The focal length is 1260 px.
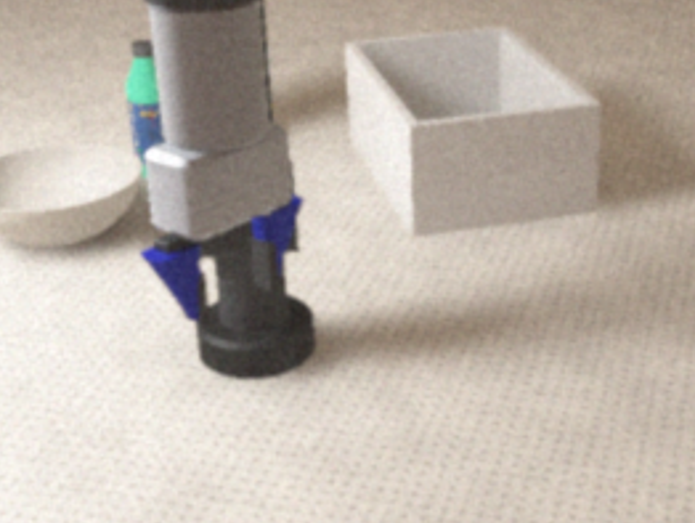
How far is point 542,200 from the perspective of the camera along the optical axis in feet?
4.249

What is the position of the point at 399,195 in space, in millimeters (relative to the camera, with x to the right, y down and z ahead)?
(55, -70, 1318)

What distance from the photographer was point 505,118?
1.246 meters

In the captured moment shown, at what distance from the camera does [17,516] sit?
2.959ft

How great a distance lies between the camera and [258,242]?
2.300 feet

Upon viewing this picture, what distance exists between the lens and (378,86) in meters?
1.347

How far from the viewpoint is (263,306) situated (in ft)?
3.416

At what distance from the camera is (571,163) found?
128.4 cm

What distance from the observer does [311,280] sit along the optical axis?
47.53 inches

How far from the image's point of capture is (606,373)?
3.378 ft

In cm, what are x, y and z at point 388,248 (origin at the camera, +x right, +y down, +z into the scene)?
(4.2, -1.4, 126.2)

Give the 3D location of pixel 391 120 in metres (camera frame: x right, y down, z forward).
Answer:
(0.046, -0.146, 1.306)
